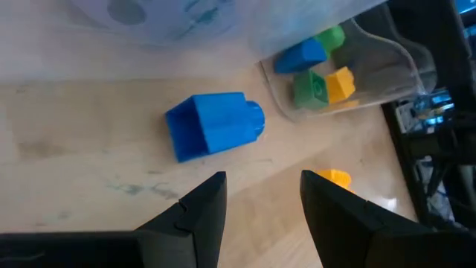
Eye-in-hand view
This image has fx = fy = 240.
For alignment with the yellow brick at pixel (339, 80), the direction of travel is right.
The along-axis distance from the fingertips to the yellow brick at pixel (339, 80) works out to 16 centimetres.
